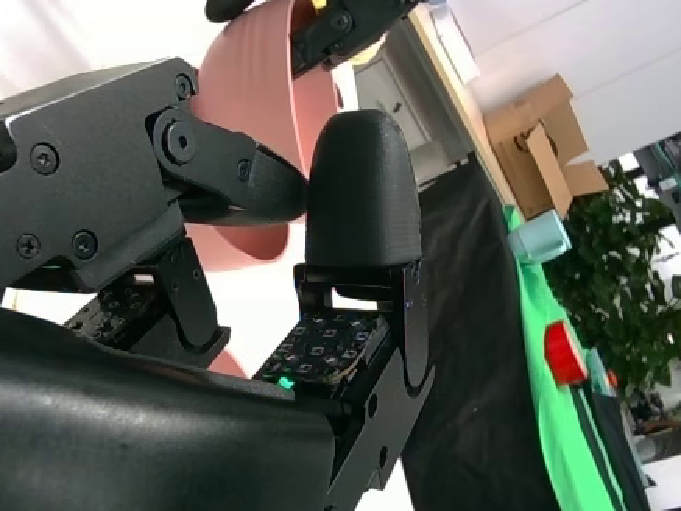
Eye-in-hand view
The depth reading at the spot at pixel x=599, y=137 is two hundred twenty-four centimetres.
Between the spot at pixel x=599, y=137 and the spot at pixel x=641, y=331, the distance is one hundred fifty centimetres.
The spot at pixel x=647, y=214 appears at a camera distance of three hundred fifty-one centimetres.
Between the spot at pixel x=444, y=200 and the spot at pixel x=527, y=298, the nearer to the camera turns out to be the spot at pixel x=527, y=298.
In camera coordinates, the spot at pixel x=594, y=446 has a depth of ninety-nine centimetres.
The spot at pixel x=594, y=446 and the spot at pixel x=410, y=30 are one hundred twenty-one centimetres apart.
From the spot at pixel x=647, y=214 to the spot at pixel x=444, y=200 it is two hundred eighty-five centimetres.
